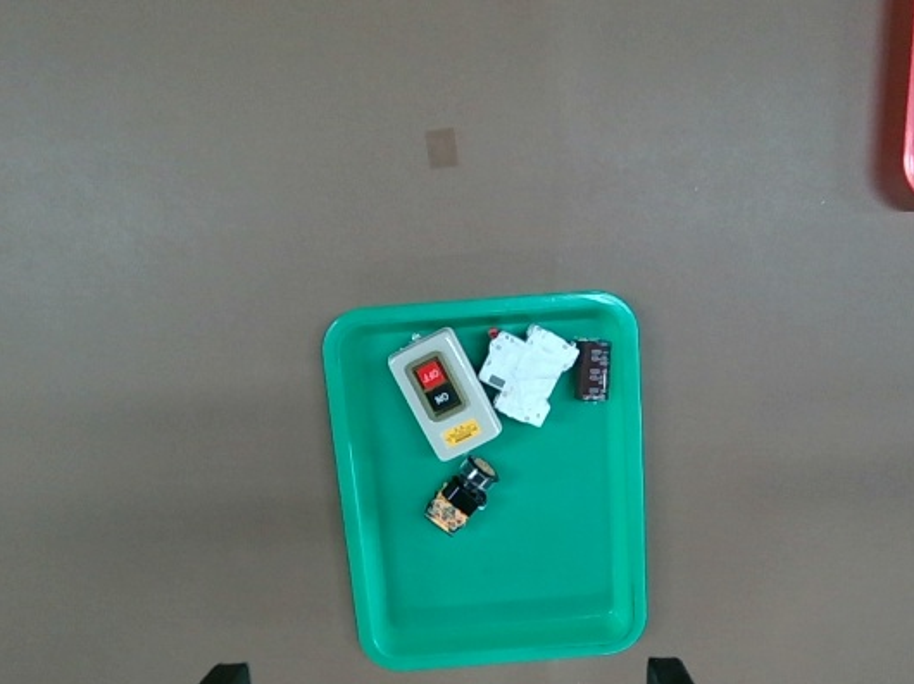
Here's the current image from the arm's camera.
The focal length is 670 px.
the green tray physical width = 10 inches
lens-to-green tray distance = 25 inches
